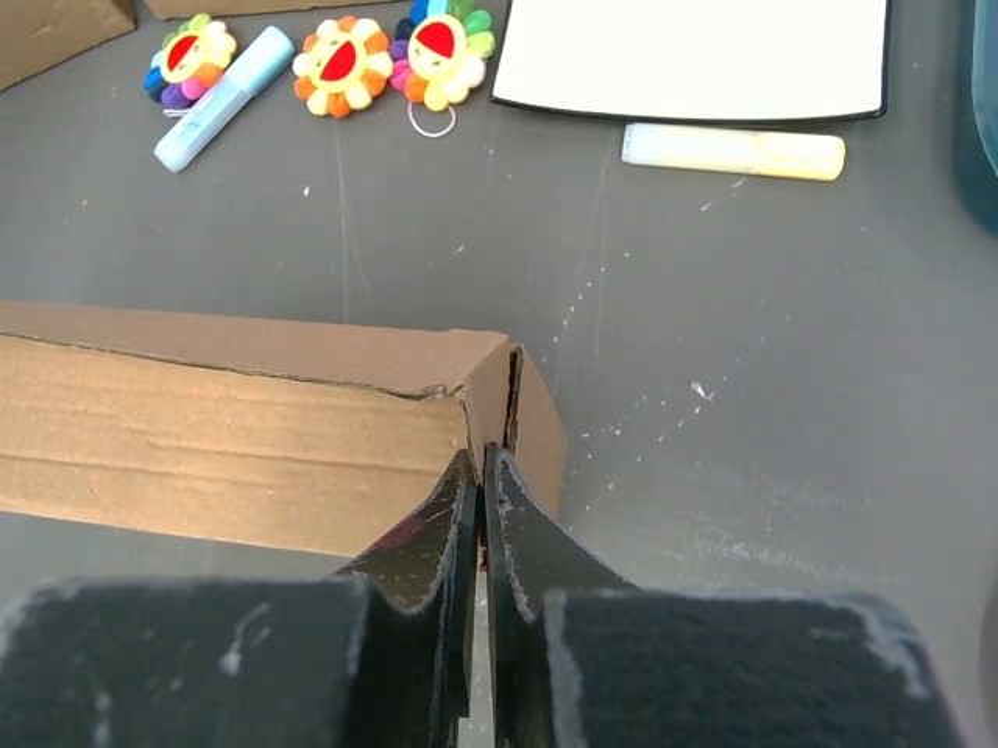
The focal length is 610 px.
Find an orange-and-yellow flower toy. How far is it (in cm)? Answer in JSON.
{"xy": [340, 69], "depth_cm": 38.3}
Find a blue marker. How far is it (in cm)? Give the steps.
Position in the image: (268, 55)
Edge pixels: (161, 161), (286, 37)
Size in the image = sqrt((286 - 161)^2 + (161 - 37)^2) = 176 px
True size ≈ 11.7 cm
Distance from the camera = focal length * true size / size in the image = 610 * 11.7 / 176 = 40.6 cm
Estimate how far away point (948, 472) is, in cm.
29.8
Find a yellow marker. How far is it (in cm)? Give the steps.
Position in the image: (739, 151)
Edge pixels: (624, 145), (844, 159)
Size in the image = sqrt((844 - 624)^2 + (159 - 145)^2) = 220 px
True size ≈ 11.6 cm
Distance from the camera = focal length * true size / size in the image = 610 * 11.6 / 220 = 32.2 cm
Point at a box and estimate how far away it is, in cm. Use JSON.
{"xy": [258, 432], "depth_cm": 16.8}
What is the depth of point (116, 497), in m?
0.176
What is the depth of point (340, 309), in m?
0.373
